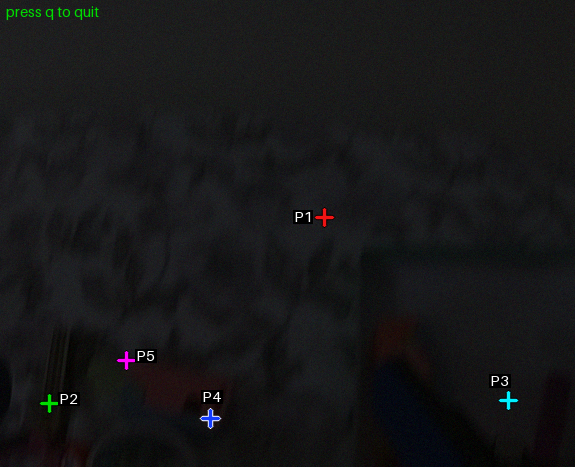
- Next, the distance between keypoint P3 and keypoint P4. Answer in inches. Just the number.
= 8
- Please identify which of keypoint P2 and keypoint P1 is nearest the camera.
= keypoint P2
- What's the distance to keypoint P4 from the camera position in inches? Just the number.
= 9
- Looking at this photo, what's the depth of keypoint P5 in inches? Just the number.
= 11
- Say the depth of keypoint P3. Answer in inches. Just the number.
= 10
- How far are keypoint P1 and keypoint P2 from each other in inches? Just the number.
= 10
